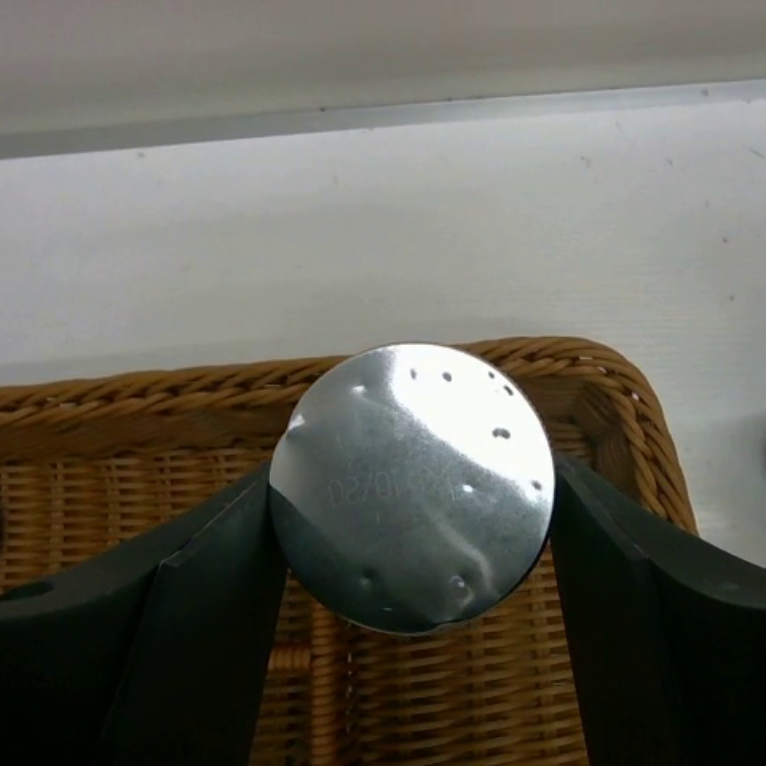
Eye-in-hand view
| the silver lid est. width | 5.6 cm. |
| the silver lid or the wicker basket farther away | The wicker basket. |
